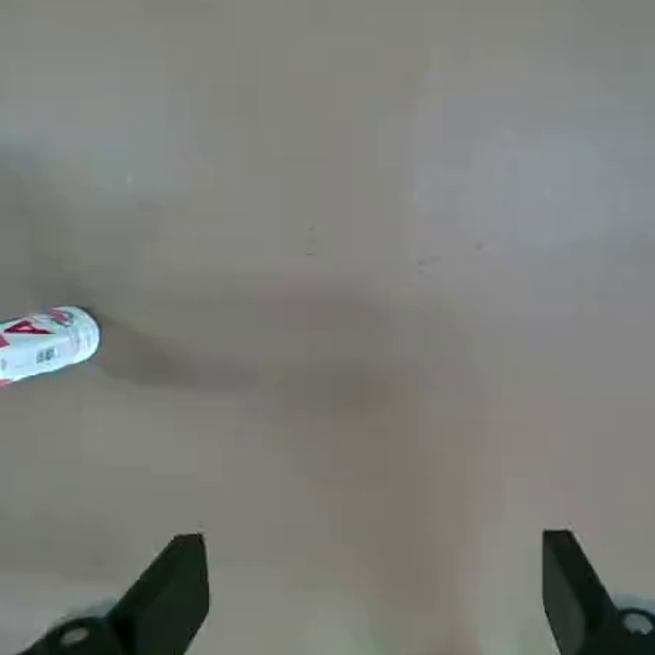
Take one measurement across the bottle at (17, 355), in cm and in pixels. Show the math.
Actual span: about 5.9 cm
Edges: (7, 321), (24, 378)
Span in the image = sqrt((24 - 7)^2 + (378 - 321)^2) = 59 px
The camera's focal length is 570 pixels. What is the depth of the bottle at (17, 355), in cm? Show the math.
Depth = focal length * actual span / span in the image = 570 * 5.9 / 59 = 57.0 cm
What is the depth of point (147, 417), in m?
0.681
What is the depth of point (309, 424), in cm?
67.2
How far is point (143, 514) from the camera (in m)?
0.706
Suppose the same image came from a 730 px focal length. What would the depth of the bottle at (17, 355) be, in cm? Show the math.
Depth = focal length * actual span / span in the image = 730 * 5.9 / 59 = 73.0 cm
